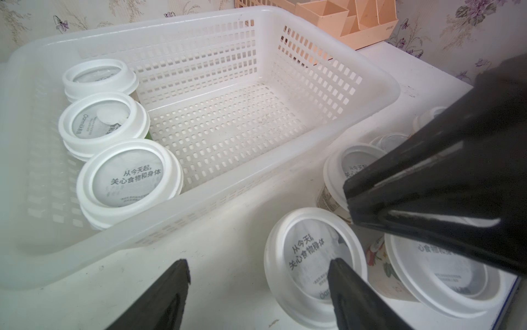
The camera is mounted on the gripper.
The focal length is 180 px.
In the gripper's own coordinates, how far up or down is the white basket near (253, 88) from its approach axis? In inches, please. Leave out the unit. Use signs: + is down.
-1.8
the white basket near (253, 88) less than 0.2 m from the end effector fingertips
No
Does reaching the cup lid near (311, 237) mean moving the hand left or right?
right
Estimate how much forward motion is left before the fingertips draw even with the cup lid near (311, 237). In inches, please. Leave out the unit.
1.4
